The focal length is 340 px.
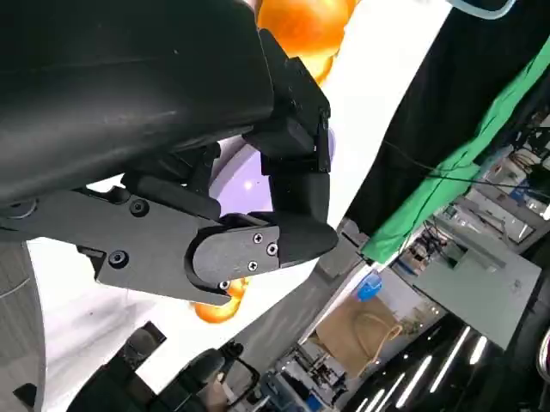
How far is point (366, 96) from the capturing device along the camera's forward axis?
44.4 centimetres

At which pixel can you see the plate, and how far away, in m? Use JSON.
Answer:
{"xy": [236, 184], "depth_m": 0.322}

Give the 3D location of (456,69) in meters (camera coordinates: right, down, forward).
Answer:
(0.349, -0.274, 0.661)

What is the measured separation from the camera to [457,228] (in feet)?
4.581

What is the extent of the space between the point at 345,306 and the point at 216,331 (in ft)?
2.687

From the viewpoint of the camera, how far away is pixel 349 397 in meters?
4.582

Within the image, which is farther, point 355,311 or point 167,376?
point 355,311

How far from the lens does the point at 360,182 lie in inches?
27.32

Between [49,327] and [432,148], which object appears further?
[432,148]

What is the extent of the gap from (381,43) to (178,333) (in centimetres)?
49.0

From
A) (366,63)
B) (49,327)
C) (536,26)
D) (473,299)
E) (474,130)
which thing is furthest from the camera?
(473,299)

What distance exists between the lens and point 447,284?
4.106ft

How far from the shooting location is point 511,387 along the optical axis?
3364mm

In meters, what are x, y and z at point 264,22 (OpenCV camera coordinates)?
(-0.010, -0.125, 0.226)

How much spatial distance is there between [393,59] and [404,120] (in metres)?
0.352

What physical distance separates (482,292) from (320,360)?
4.003 meters

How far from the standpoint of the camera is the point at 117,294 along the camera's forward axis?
330mm

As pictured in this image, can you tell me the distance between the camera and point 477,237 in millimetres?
1411
